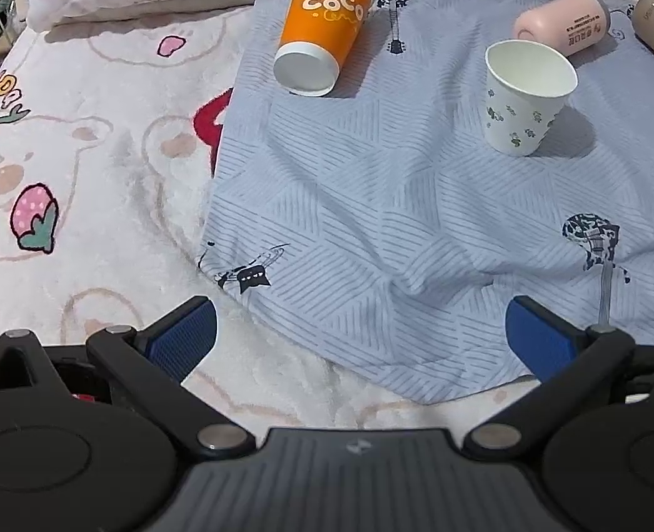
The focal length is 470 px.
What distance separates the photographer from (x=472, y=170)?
1.199 ft

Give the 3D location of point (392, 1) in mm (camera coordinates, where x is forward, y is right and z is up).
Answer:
(471, 74, 302)

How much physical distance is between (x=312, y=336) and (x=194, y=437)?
0.836 ft

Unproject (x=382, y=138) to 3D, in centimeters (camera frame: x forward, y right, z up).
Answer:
(39.0, 4.8, 10.9)

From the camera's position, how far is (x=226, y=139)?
414mm

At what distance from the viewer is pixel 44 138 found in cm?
42.8

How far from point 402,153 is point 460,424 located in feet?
0.704

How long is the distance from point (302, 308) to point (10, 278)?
279 mm

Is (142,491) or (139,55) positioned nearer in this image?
(142,491)

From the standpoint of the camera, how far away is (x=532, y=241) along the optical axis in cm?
33.0

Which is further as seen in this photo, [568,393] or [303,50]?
[303,50]

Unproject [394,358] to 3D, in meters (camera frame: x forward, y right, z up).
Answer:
(0.308, 0.045, -0.063)

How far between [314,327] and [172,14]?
1.501 ft

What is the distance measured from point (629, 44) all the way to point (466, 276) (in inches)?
15.28

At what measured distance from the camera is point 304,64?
38.5cm

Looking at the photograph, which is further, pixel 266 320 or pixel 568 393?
pixel 266 320

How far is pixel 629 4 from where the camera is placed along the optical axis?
45.6 centimetres

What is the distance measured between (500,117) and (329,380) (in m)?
0.237

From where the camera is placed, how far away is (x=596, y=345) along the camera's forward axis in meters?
0.087

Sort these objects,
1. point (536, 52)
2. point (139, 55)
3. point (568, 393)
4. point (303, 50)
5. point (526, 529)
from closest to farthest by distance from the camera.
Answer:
point (526, 529) → point (568, 393) → point (536, 52) → point (303, 50) → point (139, 55)

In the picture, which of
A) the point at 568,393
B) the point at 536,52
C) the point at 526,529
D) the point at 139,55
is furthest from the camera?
the point at 139,55

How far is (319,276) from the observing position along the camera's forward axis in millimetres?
336

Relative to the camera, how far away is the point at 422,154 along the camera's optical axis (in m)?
0.363
